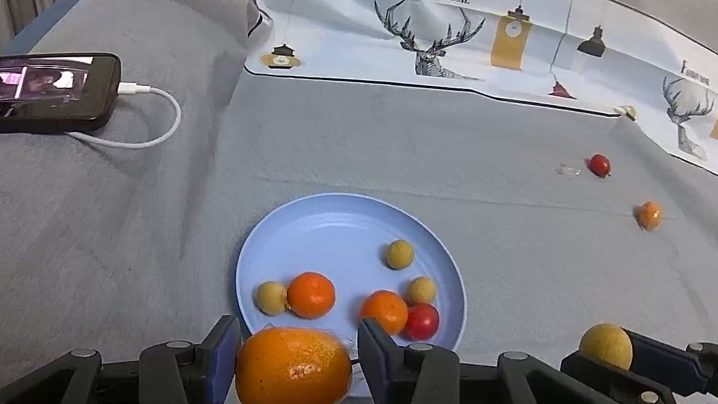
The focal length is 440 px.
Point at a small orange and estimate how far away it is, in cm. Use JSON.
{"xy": [292, 372], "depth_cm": 12.0}
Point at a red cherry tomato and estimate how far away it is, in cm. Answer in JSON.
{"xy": [423, 322], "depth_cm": 33.9}
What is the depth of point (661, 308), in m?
0.400
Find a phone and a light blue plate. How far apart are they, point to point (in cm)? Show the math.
Phone: at (26, 93), depth ≈ 24.0 cm
Light blue plate: at (338, 235), depth ≈ 40.6 cm
Gap in the image plane ≈ 23.9 cm
Depth gap = 40.6 − 24.0 = 16.6 cm
Total distance = √(gap in the image plane² + depth gap²) = √(23.9² + 16.6²) = 29.1 cm
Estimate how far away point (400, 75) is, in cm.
61.8
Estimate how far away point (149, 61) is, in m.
0.332
